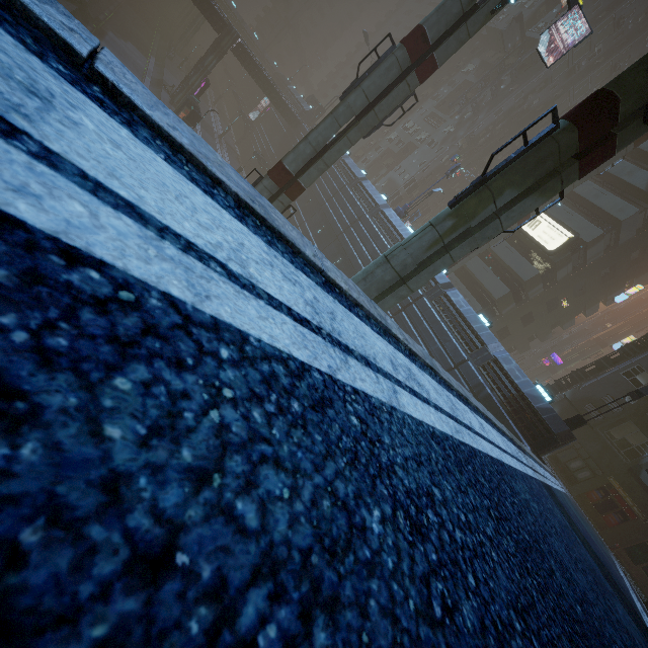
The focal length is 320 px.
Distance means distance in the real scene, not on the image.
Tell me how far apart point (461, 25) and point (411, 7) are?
8074cm

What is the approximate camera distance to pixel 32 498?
0.33 metres

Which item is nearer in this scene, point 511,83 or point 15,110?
point 15,110

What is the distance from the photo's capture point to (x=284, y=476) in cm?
64

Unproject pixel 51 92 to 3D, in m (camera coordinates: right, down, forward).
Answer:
(-0.65, -0.55, 0.77)

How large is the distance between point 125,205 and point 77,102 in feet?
1.34

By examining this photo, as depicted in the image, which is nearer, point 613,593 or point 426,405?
point 426,405

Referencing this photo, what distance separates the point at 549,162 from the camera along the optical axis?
948 centimetres

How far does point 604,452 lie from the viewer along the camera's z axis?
24391mm

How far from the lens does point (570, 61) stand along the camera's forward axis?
1754 inches

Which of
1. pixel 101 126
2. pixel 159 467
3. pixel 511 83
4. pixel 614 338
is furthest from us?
pixel 614 338

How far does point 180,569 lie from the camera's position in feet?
1.31

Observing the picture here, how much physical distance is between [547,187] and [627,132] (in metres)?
2.37

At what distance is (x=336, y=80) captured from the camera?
7919 cm

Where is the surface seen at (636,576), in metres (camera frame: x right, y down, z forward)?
(20.65, 16.70, 21.42)

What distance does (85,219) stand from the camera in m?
0.62

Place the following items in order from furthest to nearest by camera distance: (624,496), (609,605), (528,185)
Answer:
(624,496), (528,185), (609,605)

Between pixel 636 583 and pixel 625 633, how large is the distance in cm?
2828

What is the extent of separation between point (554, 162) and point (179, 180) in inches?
469

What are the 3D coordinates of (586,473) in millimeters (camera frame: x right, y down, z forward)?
(20083, 11415, 24766)

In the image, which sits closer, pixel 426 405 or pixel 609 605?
pixel 426 405

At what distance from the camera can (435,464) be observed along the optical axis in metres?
1.50

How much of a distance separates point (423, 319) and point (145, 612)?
80.1 feet
